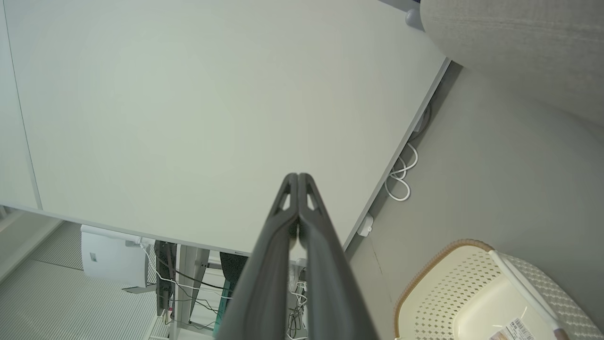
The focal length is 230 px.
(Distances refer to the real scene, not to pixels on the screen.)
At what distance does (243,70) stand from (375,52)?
0.360 meters

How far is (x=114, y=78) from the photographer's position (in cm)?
60.9

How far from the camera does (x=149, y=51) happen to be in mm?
584

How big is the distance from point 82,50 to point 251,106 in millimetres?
450

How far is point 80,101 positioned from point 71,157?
207 millimetres

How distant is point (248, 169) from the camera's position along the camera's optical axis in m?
0.775

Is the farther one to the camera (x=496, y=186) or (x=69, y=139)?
(x=69, y=139)

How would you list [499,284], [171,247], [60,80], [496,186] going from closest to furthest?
[499,284]
[496,186]
[60,80]
[171,247]

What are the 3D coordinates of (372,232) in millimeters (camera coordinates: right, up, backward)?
(295, -257, -941)

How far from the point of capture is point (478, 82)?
0.605 m

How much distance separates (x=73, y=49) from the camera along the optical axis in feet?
1.841

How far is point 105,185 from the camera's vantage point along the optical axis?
0.773 metres

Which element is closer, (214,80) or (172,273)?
(214,80)

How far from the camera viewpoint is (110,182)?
2.520 feet

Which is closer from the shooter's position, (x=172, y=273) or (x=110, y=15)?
(x=110, y=15)

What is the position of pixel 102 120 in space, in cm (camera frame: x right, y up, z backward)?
(-58.1, 14.3, -66.4)

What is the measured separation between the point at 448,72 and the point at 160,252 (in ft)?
4.485

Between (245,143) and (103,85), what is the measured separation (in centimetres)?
41.3

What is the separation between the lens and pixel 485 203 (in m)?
0.516

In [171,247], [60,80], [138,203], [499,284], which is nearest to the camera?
[499,284]

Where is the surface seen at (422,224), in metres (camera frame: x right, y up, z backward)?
(0.369, -0.167, -0.690)

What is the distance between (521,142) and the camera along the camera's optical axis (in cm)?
46.7

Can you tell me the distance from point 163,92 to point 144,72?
0.212ft
